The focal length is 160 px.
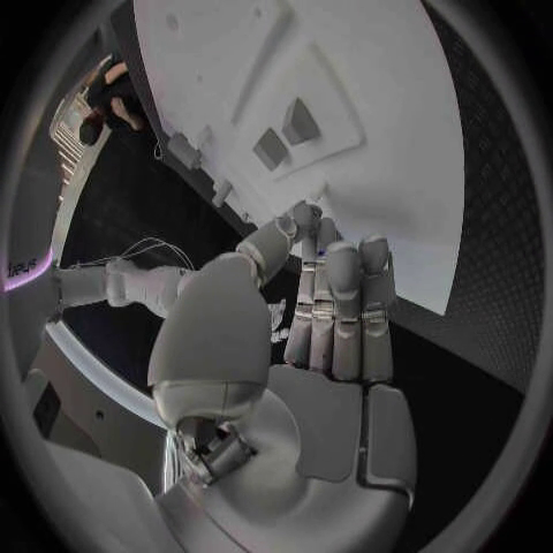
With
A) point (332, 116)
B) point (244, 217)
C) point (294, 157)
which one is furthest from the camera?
point (244, 217)

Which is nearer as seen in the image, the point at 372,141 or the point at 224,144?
the point at 372,141

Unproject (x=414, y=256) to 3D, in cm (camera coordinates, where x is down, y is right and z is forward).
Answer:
(-1.5, 11.8, 10.6)

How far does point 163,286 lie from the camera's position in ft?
1.091

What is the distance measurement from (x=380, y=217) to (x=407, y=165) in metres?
0.047

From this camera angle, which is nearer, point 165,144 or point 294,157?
point 294,157

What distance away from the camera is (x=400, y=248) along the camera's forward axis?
11.4cm

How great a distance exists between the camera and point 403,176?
6.9 centimetres

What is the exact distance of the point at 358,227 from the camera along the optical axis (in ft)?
0.449

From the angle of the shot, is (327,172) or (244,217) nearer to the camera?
(327,172)

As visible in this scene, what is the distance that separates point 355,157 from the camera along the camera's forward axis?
0.276 feet

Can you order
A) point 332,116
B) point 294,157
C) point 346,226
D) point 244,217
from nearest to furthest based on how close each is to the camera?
point 332,116
point 294,157
point 346,226
point 244,217

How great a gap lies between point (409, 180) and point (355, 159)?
0.037m

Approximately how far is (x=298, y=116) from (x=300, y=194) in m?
0.090

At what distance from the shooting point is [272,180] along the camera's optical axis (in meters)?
0.170

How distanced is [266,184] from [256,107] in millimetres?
93

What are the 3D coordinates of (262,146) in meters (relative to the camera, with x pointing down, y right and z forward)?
(-0.075, -0.012, 0.097)

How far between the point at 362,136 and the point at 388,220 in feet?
0.193

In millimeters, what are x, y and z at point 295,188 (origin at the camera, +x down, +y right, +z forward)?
(-76, 17, 156)

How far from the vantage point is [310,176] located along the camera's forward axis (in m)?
0.128

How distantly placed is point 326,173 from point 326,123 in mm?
43

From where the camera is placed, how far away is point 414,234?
0.092 m

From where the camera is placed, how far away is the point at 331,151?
83mm
